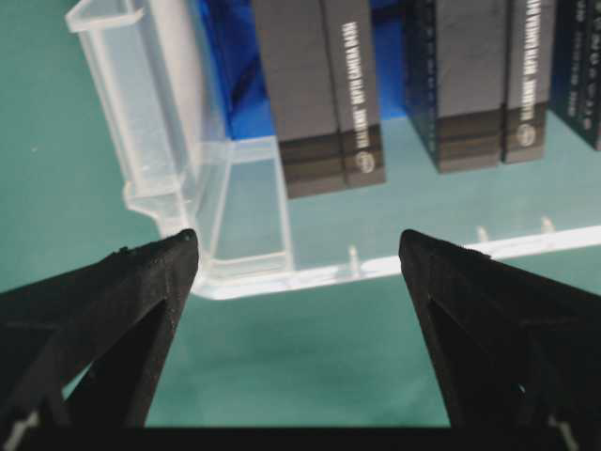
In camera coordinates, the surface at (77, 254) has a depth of 46.1 centimeters.
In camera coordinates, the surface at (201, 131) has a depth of 30.4 centimeters.
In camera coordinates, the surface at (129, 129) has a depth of 23.9 centimeters.
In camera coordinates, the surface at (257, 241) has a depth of 29.6 centimeters.
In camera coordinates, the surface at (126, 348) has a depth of 13.6 centimeters.
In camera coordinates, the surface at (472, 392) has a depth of 12.5 centimeters.
